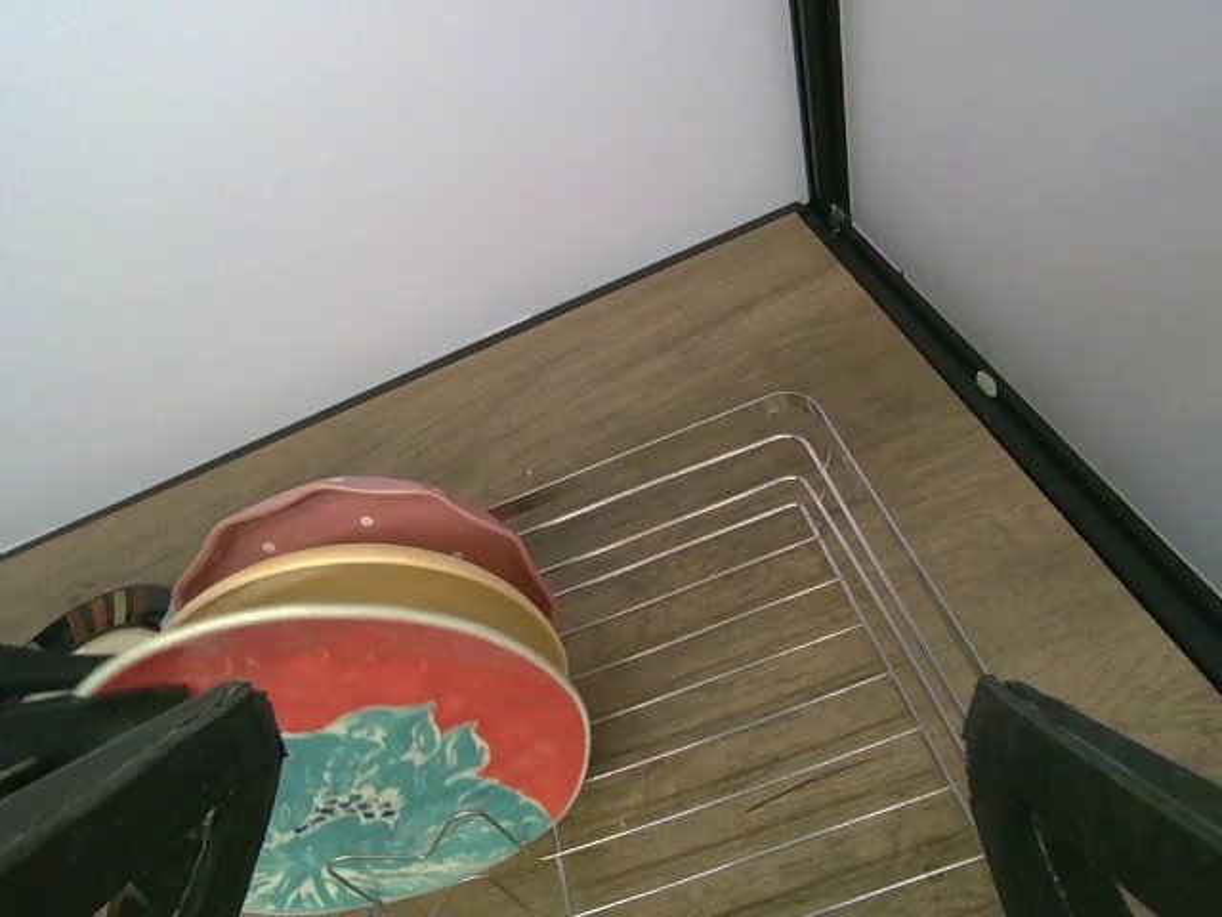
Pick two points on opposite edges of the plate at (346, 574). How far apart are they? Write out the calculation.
Real span ~ 13.6 cm
Edges: (219, 581), (542, 615)
Span in pixels = sqrt((542 - 219)**2 + (615 - 581)**2) = 325 px
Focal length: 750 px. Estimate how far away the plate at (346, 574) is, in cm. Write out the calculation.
Distance from the camera = focal length * real span / span in pixels = 750 * 13.6 / 325 = 31.4 cm
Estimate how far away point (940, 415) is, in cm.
49.8
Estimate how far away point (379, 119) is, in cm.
56.4
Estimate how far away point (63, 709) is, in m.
0.242
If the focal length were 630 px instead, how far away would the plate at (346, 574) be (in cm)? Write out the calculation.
Distance from the camera = focal length * real span / span in pixels = 630 * 13.6 / 325 = 26.4 cm
